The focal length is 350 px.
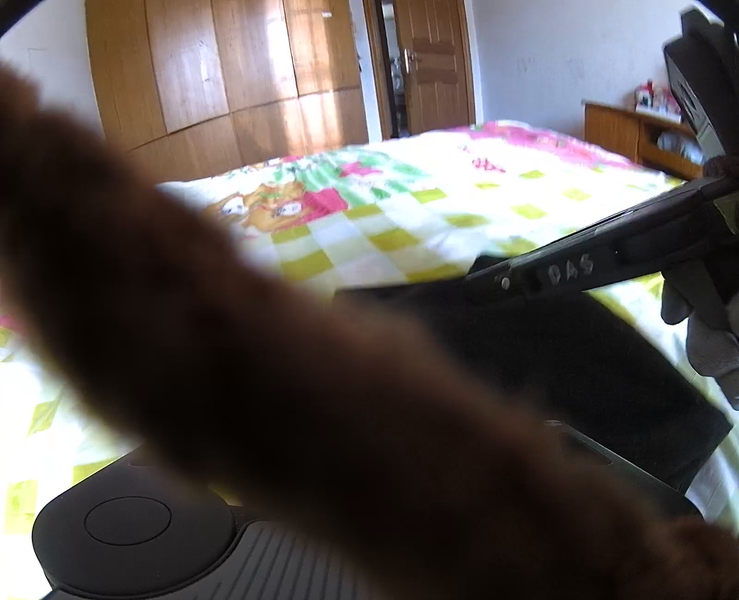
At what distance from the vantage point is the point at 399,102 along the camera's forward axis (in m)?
2.442

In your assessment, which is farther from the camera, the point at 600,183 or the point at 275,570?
the point at 600,183

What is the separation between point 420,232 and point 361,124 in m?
2.003

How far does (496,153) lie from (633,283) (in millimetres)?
560

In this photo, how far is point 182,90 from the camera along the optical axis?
1.540m

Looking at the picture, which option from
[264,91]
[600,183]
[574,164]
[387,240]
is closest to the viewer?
[387,240]

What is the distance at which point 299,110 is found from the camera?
73.28 inches

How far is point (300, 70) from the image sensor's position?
1710mm

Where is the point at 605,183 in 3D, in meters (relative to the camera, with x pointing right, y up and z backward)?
(0.466, 0.259, -0.515)

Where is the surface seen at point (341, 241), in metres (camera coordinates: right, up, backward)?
(-0.030, 0.095, -0.429)

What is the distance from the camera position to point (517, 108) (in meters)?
2.239

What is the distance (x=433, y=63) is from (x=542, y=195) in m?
2.528

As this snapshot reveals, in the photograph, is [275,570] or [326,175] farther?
[326,175]

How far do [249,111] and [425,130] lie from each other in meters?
1.410

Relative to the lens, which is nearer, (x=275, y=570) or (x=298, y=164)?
(x=275, y=570)

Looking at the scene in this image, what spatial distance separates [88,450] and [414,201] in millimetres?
517

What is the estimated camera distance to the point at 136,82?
1389 millimetres

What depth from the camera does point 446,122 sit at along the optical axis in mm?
2545

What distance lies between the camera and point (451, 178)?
0.586 meters

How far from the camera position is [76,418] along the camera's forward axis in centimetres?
22.5

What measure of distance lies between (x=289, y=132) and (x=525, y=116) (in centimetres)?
180.8

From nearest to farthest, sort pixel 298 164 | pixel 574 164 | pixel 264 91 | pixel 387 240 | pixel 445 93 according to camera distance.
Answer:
1. pixel 387 240
2. pixel 574 164
3. pixel 298 164
4. pixel 264 91
5. pixel 445 93

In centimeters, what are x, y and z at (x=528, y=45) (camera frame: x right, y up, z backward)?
(121.3, 201.2, -176.1)
